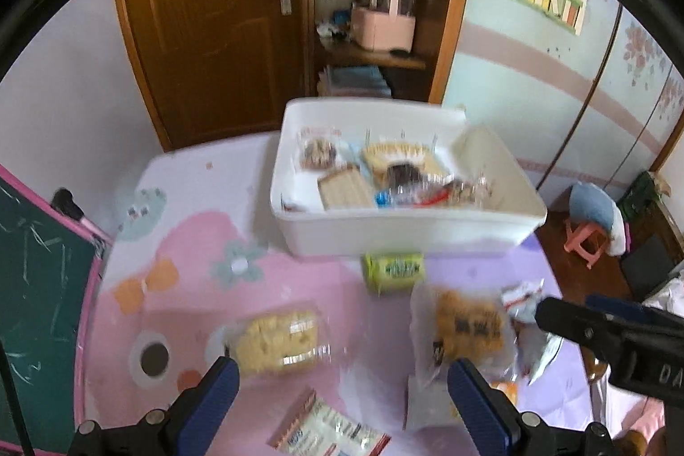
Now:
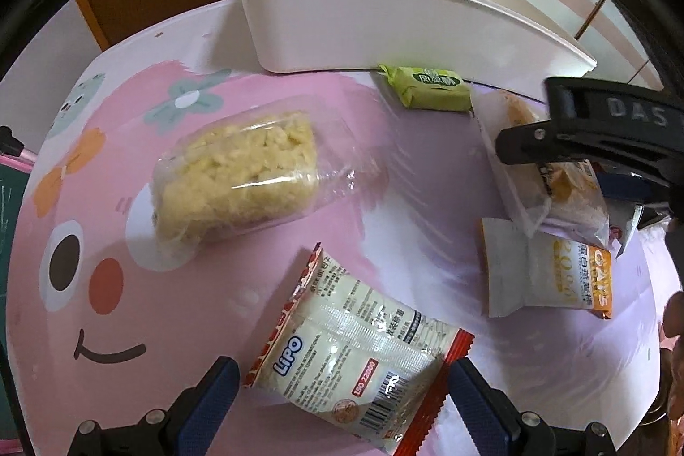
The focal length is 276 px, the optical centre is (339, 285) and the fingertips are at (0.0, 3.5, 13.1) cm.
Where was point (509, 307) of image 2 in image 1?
[418, 425]
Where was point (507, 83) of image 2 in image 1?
[463, 250]
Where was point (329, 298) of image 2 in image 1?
[316, 415]
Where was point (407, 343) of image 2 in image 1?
[352, 438]
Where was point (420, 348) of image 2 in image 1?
[359, 441]
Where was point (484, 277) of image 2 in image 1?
[405, 409]
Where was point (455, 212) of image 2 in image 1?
[394, 371]
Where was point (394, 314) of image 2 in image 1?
[347, 424]
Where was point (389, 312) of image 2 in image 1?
[344, 423]
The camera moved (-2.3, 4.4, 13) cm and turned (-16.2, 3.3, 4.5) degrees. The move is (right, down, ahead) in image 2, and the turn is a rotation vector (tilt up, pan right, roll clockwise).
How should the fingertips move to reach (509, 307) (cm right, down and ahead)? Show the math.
Same point in image 1: (418, 425)
Lens distortion: too large to triangulate
Depth ≈ 12.2 cm
Right of the camera ≈ 8.7 cm
Down from the camera ≈ 1.1 cm
Offset = (right, down, depth) − fingertips = (8.7, 1.1, 12.2) − (0.0, 3.5, 13.1) = (8.7, -2.4, -0.9) cm
If I closed now, would that point be between the fingertips? no
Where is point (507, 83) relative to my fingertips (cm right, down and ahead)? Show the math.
Same point in image 1: (463, 250)
Lens distortion: too large to triangulate
Depth ≈ 16.2 cm
Right of the camera ≈ 15.0 cm
Down from the camera ≈ -18.0 cm
Offset = (right, down, depth) − fingertips = (15.0, -18.0, 16.2) − (0.0, 3.5, 13.1) = (15.0, -21.5, 3.1) cm
If I closed now, would that point be between the fingertips? no
